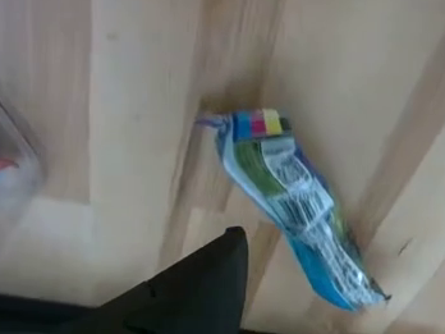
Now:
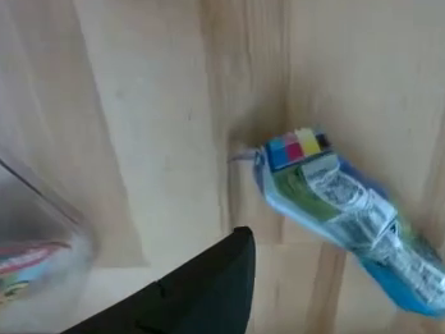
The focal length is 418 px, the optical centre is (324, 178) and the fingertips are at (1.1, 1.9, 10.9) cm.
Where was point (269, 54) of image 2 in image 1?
[256, 40]
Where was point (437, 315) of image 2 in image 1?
[349, 308]
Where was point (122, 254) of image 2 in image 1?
[68, 186]
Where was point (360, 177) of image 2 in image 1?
[309, 165]
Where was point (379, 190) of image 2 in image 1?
[322, 180]
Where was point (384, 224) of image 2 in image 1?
[320, 212]
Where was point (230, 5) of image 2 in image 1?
out of view
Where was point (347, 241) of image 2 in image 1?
[284, 219]
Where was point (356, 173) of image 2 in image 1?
[306, 160]
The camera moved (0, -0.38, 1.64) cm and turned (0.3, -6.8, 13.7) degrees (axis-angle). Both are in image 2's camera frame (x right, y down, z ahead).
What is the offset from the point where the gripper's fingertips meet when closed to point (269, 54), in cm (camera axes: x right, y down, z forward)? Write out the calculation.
Match in image 1: (256, 40)
Lens distortion: small
With the camera's turn undone = (256, 40) rotated by (-0.3, 6.8, -13.7) degrees = (276, 58)
Disparity in x = 276 - 269 = 7 px, too small to triangulate
Estimated depth ≈ 12.6 cm
Right of the camera = (x - centre x) · depth / focal length = (269 - 324) · 12.6 / 418 = -1.7 cm
Down from the camera = (y - centre y) · depth / focal length = (54 - 178) · 12.6 / 418 = -3.7 cm
From the fingertips = (right, down, depth) - fingertips = (-1.7, -3.7, 12.6) - (1.1, 1.9, 10.9) = (-2.8, -5.6, 1.7) cm
Between the fingers? no
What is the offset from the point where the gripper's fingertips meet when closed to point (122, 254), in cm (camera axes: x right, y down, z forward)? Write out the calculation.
Match in image 1: (68, 186)
Lens distortion: small
With the camera's turn undone = (68, 186) rotated by (-0.3, 6.8, -13.7) degrees = (140, 239)
Disparity in x = 140 - 122 = 18 px
Pixels from centre = 140 - 324 = -184 px
Depth = (focal length · move right - pixels from centre · move ahead) / disparity = (418 · 0 - (-184) · 1.64) / 18 = (0 - (-301.76)) / 18 = 301.76 / 18 = 16.8 cm
Right of the camera = (x - centre x) · depth / focal length = (122 - 324) · 16.8 / 418 = -8.1 cm
Down from the camera = (y - centre y) · depth / focal length = (254 - 178) · 16.8 / 418 = 3.1 cm
From the fingertips = (right, down, depth) - fingertips = (-8.1, 3.1, 16.8) - (1.1, 1.9, 10.9) = (-9.2, 1.2, 5.9) cm
Between the fingers? no
